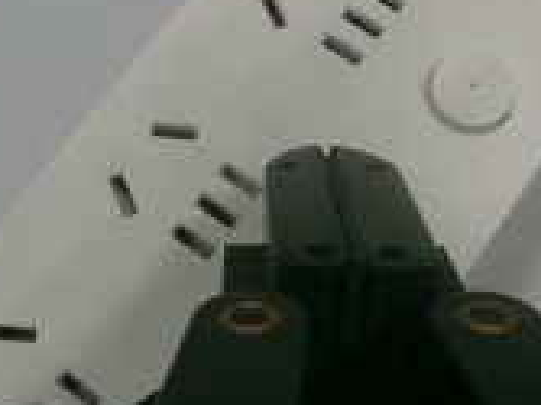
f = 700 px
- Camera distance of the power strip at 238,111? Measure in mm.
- 120 mm.
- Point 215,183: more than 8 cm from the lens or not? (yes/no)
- Yes.
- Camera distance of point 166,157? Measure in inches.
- 4.6 in.
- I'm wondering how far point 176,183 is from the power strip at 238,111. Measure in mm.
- 16 mm.
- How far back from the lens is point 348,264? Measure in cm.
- 8.0 cm.
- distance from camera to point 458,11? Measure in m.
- 0.125 m.
